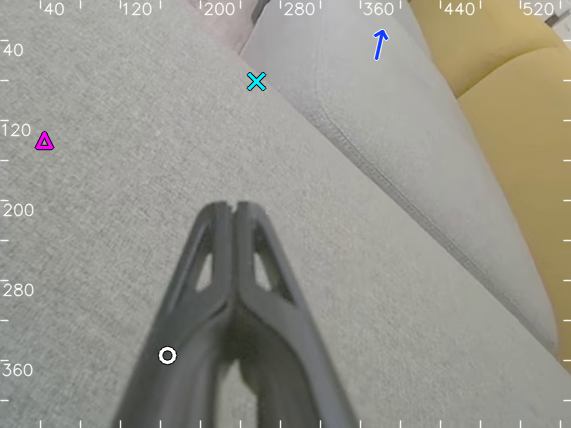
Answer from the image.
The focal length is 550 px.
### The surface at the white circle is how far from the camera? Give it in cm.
7.0

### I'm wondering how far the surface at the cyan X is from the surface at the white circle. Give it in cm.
37.0

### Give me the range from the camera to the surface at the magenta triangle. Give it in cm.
20.2

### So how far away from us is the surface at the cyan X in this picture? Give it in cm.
42.0

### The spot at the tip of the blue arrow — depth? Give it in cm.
115.9

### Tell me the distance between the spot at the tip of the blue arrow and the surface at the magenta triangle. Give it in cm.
106.4

